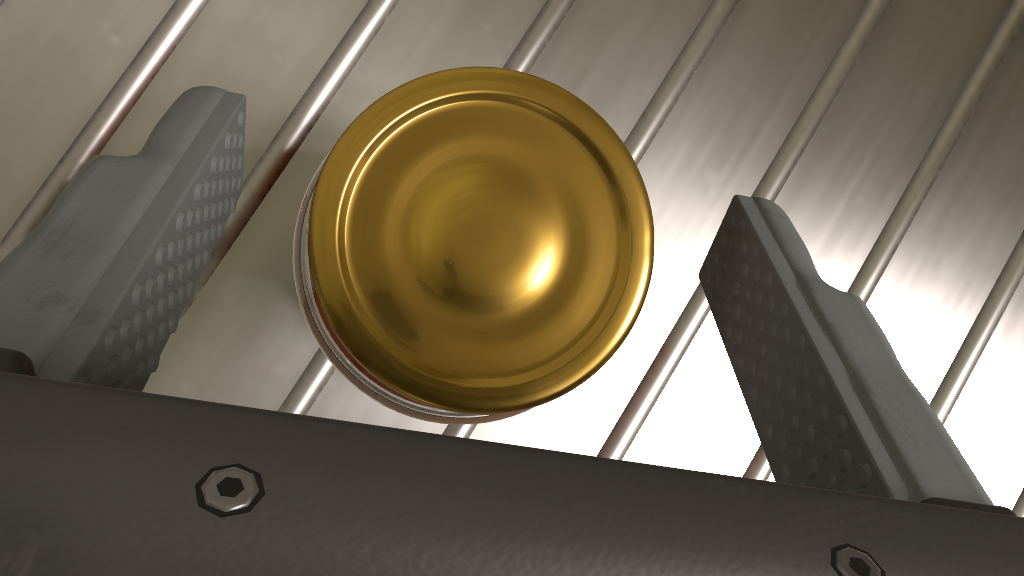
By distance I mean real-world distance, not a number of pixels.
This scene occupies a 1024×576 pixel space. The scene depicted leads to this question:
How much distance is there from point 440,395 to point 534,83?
5.5 centimetres

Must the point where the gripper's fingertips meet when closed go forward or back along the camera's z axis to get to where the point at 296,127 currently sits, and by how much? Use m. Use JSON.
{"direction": "forward", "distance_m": 0.085}

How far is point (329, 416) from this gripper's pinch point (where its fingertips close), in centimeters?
11.4

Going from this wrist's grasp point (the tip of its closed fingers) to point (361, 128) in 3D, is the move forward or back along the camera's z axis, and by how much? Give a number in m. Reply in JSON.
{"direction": "back", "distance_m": 0.020}

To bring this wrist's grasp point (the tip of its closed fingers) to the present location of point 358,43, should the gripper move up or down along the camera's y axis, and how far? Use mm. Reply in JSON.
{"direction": "up", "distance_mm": 55}

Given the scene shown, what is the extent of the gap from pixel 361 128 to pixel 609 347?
0.182ft

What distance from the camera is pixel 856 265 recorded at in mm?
267

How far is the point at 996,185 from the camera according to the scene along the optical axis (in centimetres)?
27.6

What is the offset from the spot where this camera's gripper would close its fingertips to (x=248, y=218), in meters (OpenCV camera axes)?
(-0.073, -0.002, 0.083)

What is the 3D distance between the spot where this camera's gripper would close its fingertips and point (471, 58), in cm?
11.1

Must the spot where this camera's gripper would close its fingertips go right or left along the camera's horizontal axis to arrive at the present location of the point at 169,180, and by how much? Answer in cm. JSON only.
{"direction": "left", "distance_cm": 4.4}

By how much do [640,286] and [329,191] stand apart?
5.5 centimetres

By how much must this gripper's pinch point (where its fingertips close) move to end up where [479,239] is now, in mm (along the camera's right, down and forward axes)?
(-1, 10, -17)

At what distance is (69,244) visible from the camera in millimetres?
95

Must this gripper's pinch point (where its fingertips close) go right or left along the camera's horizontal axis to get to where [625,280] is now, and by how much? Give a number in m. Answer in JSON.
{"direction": "right", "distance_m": 0.024}

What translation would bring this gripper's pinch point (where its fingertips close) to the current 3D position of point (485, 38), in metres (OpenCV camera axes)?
(-0.004, -0.060, 0.098)

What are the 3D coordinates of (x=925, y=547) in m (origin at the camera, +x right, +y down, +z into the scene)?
(0.036, 0.023, 0.070)

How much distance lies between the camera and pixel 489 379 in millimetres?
134

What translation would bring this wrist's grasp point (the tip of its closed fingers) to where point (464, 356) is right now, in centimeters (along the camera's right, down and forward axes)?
(-0.4, 3.0, -1.8)

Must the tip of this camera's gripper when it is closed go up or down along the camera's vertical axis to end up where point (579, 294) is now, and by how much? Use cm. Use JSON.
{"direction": "down", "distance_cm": 1.9}
